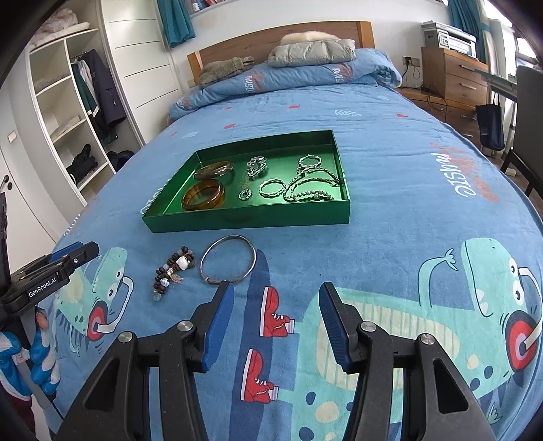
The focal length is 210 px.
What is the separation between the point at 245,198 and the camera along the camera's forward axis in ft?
0.98

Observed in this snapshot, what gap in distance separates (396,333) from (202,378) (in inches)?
6.99

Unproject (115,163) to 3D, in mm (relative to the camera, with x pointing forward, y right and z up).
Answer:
(1168, -1208, 515)

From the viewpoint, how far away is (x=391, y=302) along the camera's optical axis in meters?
0.16

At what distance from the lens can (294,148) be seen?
38.7 centimetres

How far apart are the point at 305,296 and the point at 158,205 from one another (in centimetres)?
28.3

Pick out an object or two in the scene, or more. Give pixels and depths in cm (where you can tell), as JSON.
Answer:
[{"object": "dark beaded bracelet", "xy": [173, 270]}, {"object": "silver chain", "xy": [313, 194]}, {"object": "shallow green tray", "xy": [238, 222], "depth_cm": 25.7}, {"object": "thin silver bangle", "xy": [228, 260]}]

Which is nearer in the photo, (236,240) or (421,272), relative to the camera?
(421,272)

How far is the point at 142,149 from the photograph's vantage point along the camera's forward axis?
84.3 centimetres

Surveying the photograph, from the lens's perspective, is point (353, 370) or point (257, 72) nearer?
point (353, 370)

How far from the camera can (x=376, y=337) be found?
0.223 ft

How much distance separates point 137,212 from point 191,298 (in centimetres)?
27.6

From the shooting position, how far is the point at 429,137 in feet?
1.18

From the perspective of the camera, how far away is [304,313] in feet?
0.58

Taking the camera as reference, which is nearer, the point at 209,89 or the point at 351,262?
the point at 351,262

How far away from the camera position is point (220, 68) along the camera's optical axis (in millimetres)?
1033

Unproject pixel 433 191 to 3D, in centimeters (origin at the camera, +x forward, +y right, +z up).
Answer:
(23.8, 23.0, 5.9)
